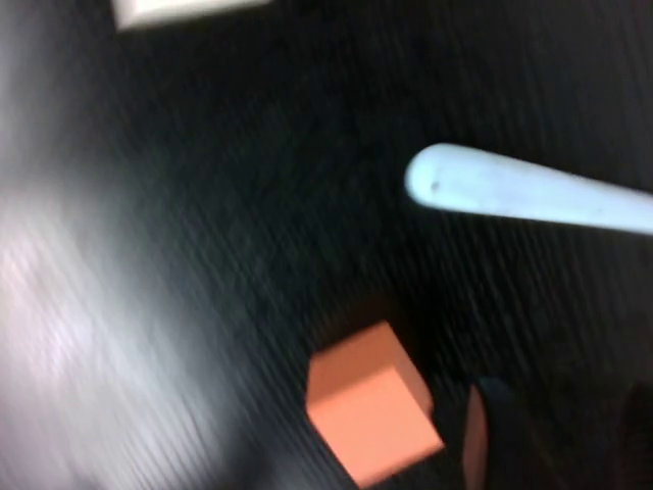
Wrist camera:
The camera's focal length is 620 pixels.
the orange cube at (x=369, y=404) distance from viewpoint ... 226 mm
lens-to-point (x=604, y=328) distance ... 263 mm
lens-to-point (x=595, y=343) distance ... 265 mm
